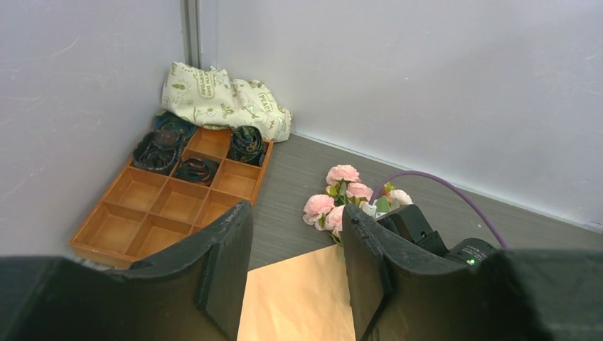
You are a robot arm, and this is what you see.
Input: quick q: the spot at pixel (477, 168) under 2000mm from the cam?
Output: Yep
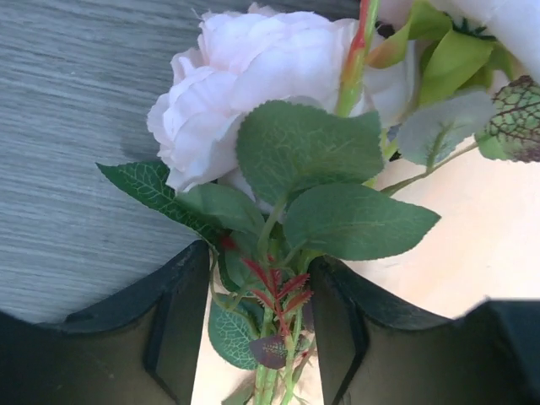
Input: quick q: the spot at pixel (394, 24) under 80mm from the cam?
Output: Nope
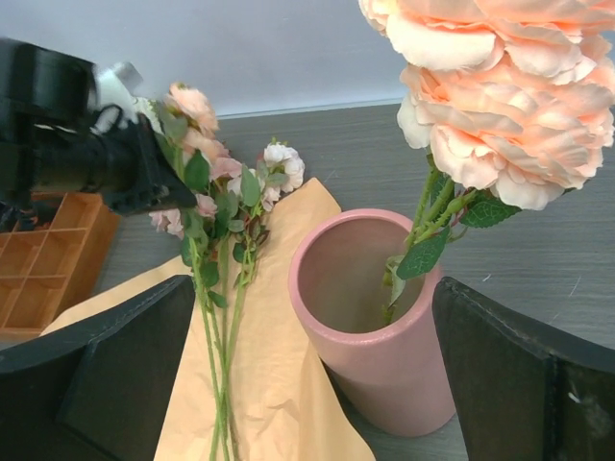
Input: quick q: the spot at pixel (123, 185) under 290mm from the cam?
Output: Nope
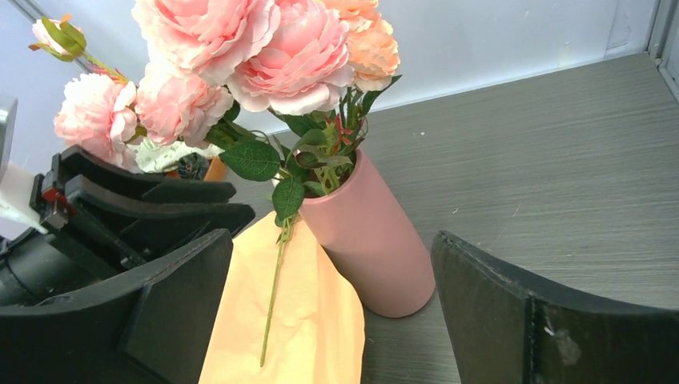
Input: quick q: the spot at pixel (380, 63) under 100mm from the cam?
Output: Nope
